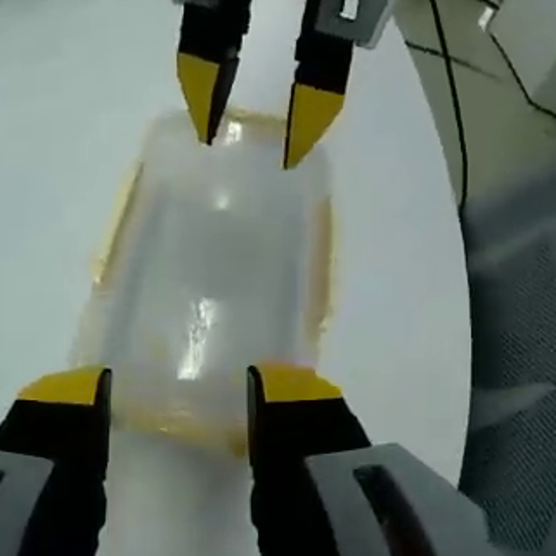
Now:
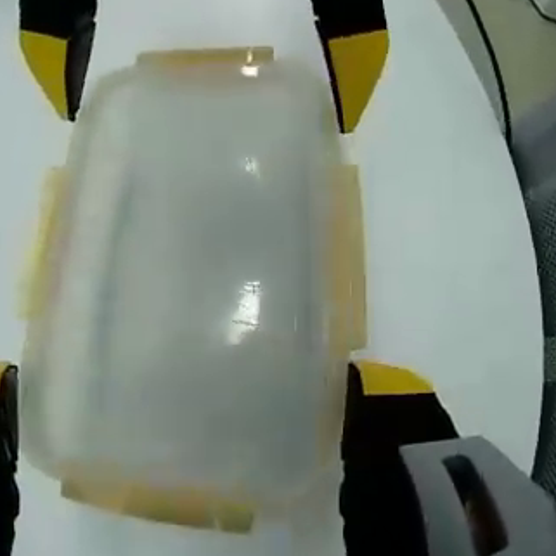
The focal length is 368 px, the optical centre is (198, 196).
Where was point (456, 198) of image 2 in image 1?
[410, 251]
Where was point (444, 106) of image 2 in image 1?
[412, 179]
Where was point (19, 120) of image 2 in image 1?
[62, 126]
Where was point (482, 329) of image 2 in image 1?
[420, 352]
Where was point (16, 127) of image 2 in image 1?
[58, 132]
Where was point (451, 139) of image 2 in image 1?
[413, 206]
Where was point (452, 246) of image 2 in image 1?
[402, 286]
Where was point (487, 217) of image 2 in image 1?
[433, 269]
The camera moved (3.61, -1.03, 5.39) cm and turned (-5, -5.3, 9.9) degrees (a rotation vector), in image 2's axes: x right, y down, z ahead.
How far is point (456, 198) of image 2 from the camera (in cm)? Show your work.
Match in image 1: (410, 251)
Lens distortion: too large to triangulate
Estimated depth ≈ 17.9 cm
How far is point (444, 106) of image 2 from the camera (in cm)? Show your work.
Match in image 1: (412, 179)
Lens distortion: too large to triangulate
Estimated depth ≈ 20.5 cm
